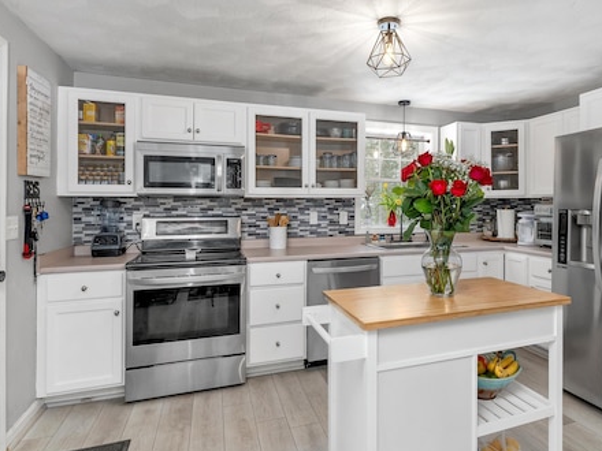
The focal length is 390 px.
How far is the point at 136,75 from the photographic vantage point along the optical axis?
338 centimetres

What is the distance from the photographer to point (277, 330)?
10.2ft

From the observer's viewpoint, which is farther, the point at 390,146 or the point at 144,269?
the point at 390,146

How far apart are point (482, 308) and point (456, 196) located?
0.44 metres

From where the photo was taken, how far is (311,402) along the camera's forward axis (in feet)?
8.76

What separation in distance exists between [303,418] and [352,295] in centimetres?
123

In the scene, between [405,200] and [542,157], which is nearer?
[405,200]

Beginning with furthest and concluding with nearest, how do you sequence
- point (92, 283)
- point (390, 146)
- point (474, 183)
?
point (390, 146) > point (92, 283) > point (474, 183)

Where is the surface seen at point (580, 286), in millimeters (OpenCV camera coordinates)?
(1861, 405, 2399)

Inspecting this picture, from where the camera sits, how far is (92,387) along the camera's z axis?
2755mm

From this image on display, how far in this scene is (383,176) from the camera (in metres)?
4.13

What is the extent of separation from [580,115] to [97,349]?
3.88 m

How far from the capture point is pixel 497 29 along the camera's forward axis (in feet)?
7.52

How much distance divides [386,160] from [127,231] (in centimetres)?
257

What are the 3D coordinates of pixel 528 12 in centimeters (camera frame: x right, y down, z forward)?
(130, -121, 209)

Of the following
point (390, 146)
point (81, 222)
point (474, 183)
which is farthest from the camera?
point (390, 146)

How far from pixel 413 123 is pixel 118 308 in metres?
3.28

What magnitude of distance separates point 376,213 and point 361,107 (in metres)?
1.12

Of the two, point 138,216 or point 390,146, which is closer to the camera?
point 138,216

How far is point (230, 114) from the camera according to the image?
3.28 m

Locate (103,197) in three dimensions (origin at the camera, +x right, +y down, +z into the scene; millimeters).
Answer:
(-1564, -225, 3344)

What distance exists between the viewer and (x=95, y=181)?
310 cm

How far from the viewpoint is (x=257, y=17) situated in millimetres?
2318
